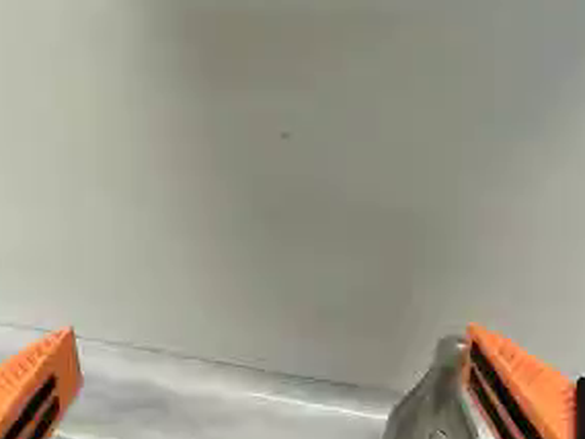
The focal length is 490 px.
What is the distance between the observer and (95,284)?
1.300 ft

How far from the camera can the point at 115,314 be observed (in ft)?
1.340

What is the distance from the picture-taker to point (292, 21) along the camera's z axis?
0.273 meters

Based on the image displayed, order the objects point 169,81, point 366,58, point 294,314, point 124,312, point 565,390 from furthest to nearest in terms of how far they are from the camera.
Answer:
point 124,312 > point 294,314 > point 169,81 > point 366,58 > point 565,390

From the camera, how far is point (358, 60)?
276mm

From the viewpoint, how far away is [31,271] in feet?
1.327

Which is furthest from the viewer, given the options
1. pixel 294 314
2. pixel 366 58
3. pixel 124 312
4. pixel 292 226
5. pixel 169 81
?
pixel 124 312

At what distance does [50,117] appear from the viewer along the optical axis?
33.2 cm

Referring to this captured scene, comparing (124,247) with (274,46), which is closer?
(274,46)

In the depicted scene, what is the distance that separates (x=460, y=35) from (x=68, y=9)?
0.228 m

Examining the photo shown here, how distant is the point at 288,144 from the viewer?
307 mm

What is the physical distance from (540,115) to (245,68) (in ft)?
0.542

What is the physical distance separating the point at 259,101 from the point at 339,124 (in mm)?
50

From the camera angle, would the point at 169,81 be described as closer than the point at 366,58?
No

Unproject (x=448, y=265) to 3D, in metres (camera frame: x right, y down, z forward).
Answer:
(0.101, 0.030, 0.325)

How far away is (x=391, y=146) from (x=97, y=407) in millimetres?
339

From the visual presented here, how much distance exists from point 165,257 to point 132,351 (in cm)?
10.9

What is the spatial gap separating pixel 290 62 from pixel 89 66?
131 mm

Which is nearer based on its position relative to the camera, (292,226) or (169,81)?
(169,81)

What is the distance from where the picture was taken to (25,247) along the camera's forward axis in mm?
394

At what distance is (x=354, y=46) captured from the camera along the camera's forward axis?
273mm

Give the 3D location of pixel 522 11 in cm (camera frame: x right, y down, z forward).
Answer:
(11.3, -10.3, 25.0)

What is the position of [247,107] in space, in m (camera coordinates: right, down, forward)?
(-0.028, -0.068, 0.301)
